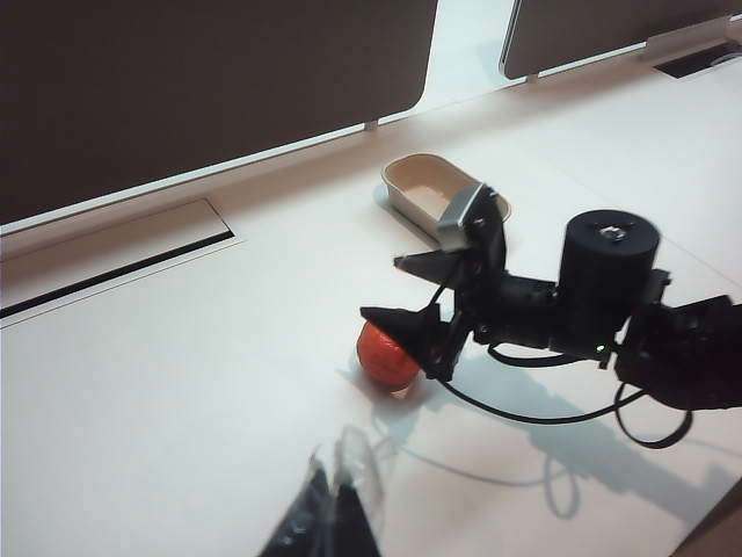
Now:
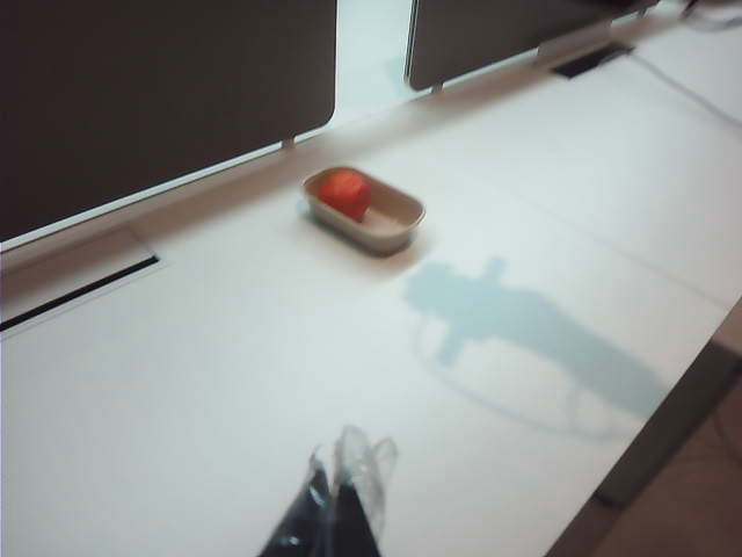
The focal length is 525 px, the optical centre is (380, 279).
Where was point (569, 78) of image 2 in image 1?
[678, 77]
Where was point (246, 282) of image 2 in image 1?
[317, 266]
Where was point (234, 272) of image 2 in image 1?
[306, 254]
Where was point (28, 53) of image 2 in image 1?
[127, 14]
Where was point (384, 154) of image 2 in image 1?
[471, 144]
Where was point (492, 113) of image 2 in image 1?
[590, 108]
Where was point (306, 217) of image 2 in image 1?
[383, 204]
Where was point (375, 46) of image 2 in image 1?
[469, 29]
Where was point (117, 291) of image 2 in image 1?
[191, 262]
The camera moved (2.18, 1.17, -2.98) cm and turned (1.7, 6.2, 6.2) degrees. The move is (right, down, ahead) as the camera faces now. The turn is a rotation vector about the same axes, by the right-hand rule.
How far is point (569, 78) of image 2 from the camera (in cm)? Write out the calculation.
In image 1: (678, 77)
Lens distortion: small
Corrected for the turn = (678, 77) rotated by (-1.7, -6.2, -6.2) degrees = (583, 78)
Disparity in x = 583 - 569 = 14 px
Pixels from centre = 583 - 380 = 203 px
Depth = (focal length · move right - pixels from centre · move ahead) / disparity = (525 · 2.18 - 203 · (-2.98)) / 14 = (1144.5 - (-604.94)) / 14 = 1749.44 / 14 = 125.0 cm
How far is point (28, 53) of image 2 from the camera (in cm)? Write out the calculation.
In image 1: (127, 14)
Lens distortion: small
Corrected for the turn = (127, 14) rotated by (-1.7, -6.2, -6.2) degrees = (29, 50)
Disparity in y = 50 - 53 = -3 px, too small to triangulate
Depth by eye ≈ 55.6 cm
